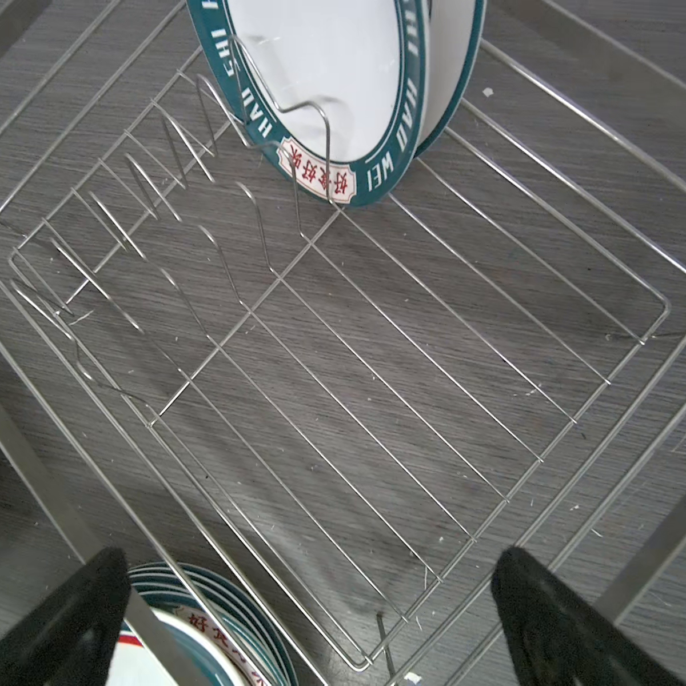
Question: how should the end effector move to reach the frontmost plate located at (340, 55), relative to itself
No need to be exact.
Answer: 2 cm to the right; 12 cm up; 18 cm forward

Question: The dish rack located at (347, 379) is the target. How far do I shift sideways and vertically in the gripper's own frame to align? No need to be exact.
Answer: 3 cm to the right; 6 cm down

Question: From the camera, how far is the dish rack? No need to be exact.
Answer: about 28 cm

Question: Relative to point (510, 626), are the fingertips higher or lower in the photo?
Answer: higher

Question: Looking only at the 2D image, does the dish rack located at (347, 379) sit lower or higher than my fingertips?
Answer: higher

